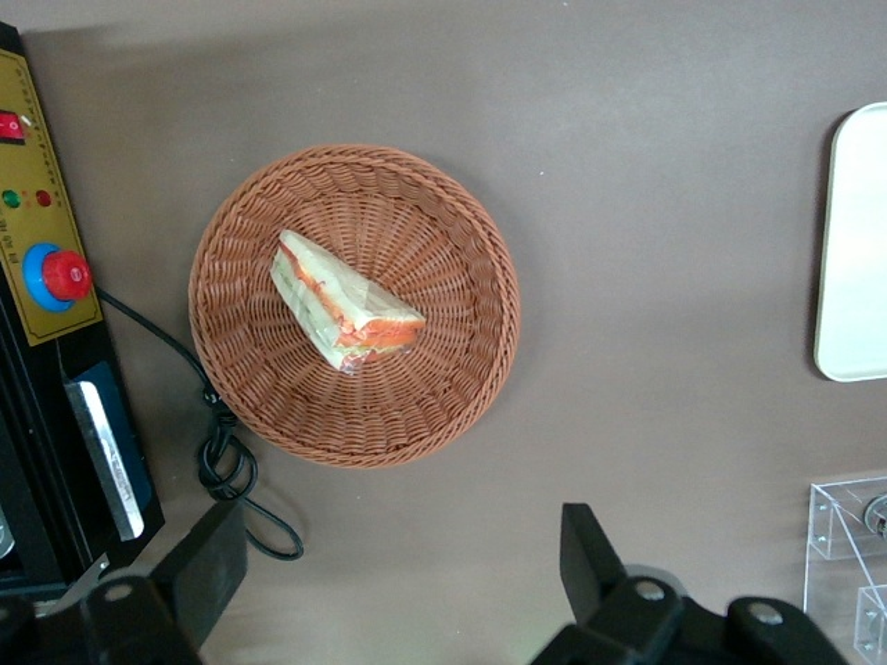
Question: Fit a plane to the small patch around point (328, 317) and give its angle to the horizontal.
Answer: 50°

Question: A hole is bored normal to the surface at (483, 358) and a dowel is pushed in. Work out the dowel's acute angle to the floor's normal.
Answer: 62°

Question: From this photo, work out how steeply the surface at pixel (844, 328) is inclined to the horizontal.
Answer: 2°

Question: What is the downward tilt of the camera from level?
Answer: 76°

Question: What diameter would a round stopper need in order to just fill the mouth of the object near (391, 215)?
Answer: 10.7 inches

